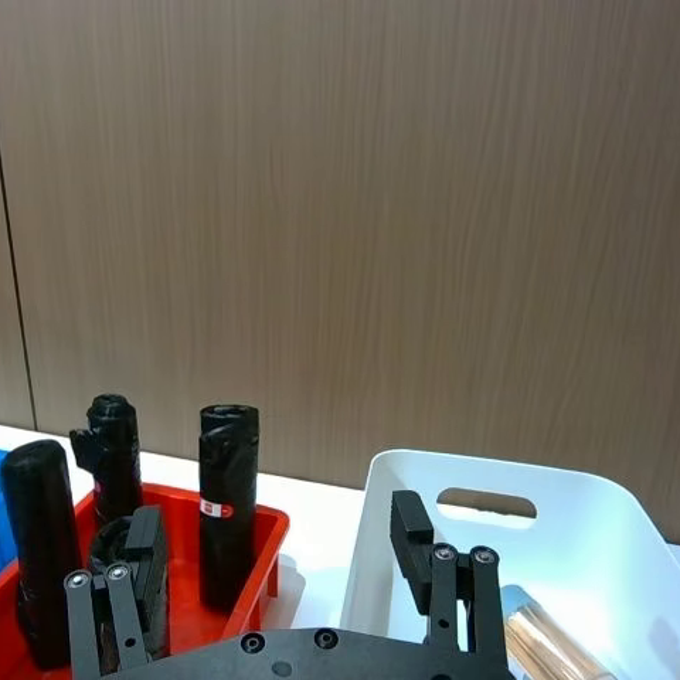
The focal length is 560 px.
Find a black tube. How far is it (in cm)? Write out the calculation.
Pixel: (33, 468)
Edges: (19, 558), (78, 551)
Span in pixels = sqrt((78 - 19)^2 + (558 - 551)^2) = 59 px
Actual span ≈ 3.8 cm
Distance from the camera = focal length * actual span / span in pixels = 560 * 3.8 / 59 = 36.1 cm
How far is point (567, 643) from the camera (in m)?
0.37
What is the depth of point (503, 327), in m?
0.53
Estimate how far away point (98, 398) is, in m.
0.45
